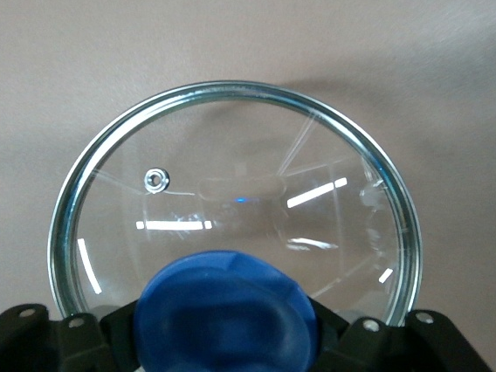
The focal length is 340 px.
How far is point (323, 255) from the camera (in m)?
0.241
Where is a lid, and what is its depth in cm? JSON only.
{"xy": [253, 168], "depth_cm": 23.6}
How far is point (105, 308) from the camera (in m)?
0.244
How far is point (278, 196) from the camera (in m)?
0.239
